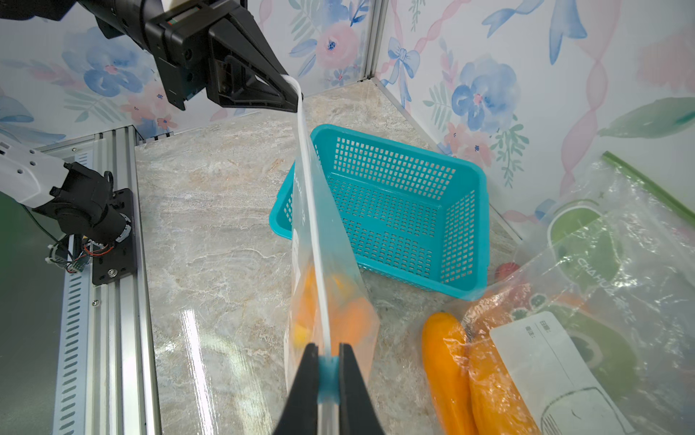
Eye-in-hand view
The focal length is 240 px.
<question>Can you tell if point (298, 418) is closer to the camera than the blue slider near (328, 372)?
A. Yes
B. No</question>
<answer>A</answer>
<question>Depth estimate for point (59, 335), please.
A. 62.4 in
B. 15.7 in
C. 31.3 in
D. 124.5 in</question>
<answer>B</answer>
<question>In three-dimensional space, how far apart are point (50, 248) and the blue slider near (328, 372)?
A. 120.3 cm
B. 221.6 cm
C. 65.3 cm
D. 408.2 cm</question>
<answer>C</answer>
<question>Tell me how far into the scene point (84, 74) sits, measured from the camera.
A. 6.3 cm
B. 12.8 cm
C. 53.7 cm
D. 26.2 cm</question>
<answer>C</answer>
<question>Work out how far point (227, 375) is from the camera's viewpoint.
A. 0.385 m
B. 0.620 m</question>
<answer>A</answer>
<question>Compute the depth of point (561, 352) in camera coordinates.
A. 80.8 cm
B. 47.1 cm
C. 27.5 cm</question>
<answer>C</answer>
